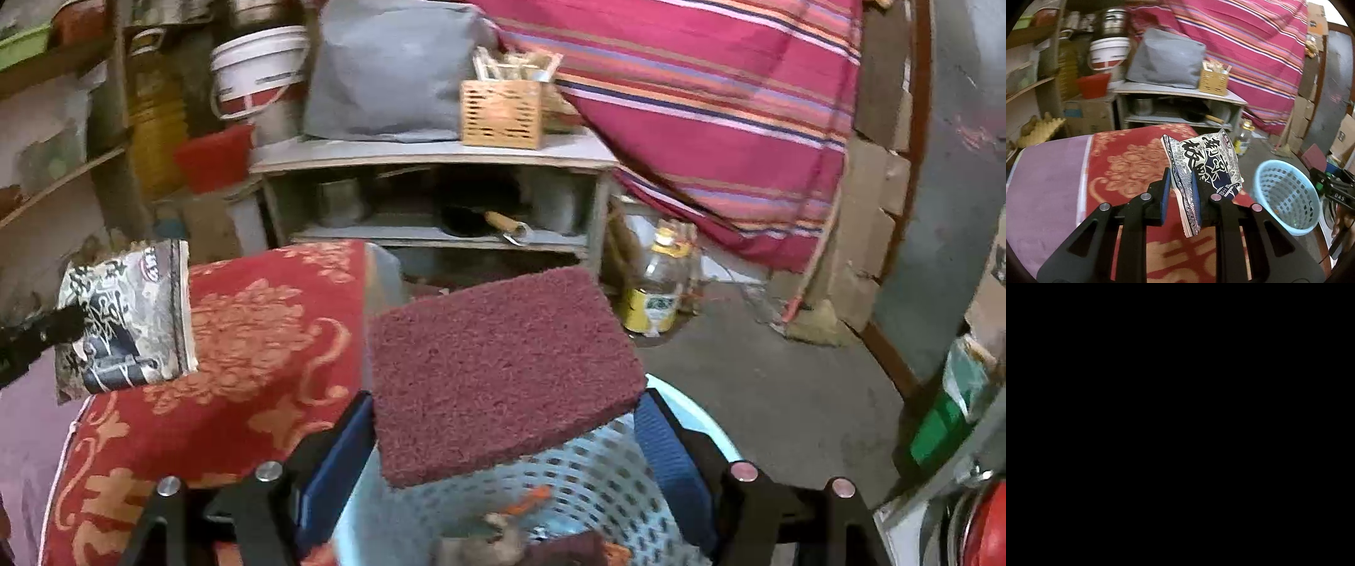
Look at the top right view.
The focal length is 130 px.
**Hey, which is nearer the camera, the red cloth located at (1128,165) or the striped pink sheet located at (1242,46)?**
the red cloth

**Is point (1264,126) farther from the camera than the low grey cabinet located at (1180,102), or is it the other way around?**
point (1264,126)

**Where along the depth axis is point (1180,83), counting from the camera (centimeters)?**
74.0cm

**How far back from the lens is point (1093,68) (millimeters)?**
676mm

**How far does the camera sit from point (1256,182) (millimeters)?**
255mm

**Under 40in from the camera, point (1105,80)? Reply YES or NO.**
YES

